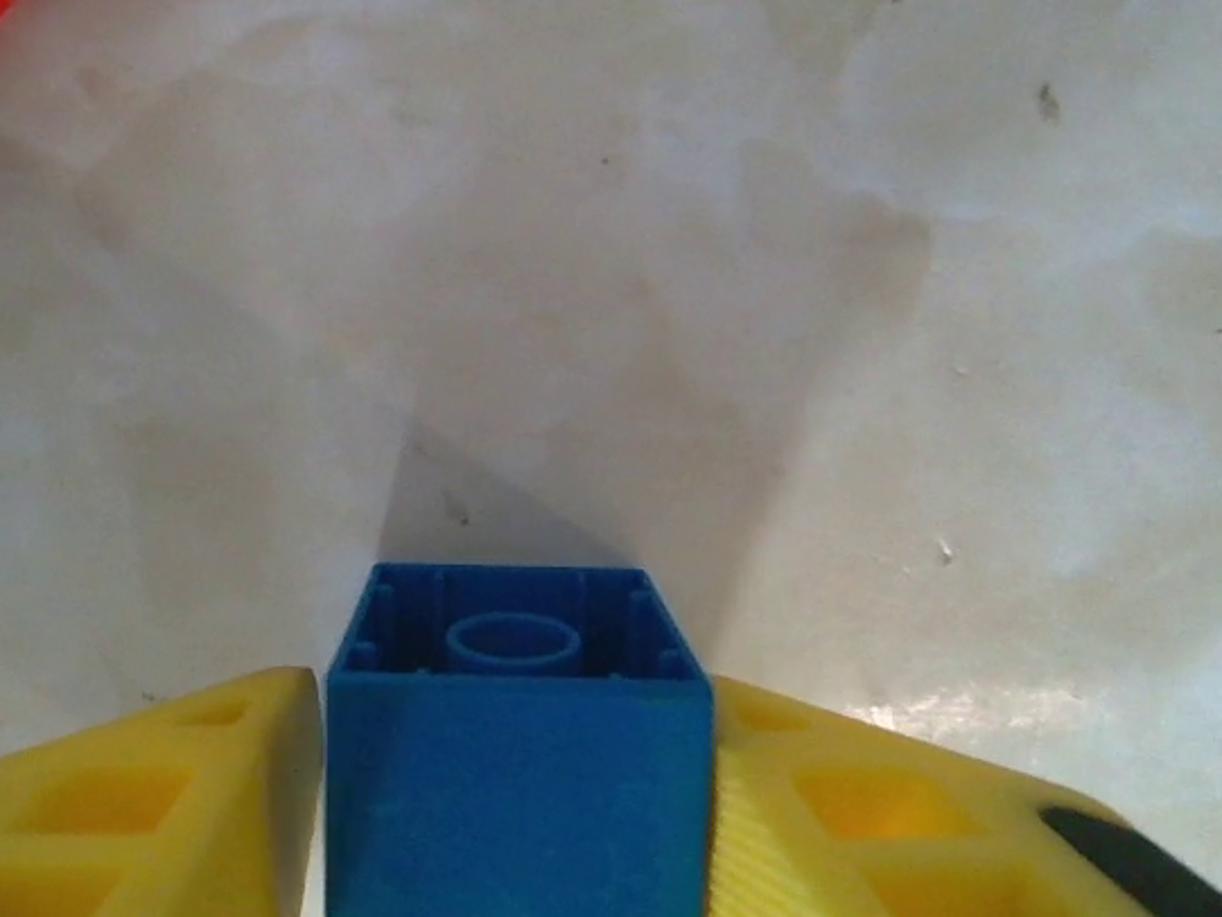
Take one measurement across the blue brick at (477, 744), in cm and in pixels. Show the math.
Physical size ≈ 3.1 cm
Edge pixels: (326, 744), (712, 744)
Size in the image = 712 - 326 = 386 px
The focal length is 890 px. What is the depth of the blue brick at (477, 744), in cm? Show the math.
Depth = focal length × physical size / size in the image = 890 × 3.1 / 386 = 7.1 cm
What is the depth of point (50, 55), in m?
0.097
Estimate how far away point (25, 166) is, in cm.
9.8
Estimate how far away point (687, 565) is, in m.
0.102
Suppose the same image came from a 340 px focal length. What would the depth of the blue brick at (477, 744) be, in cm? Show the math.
Depth = focal length × physical size / size in the image = 340 × 3.1 / 386 = 2.7 cm
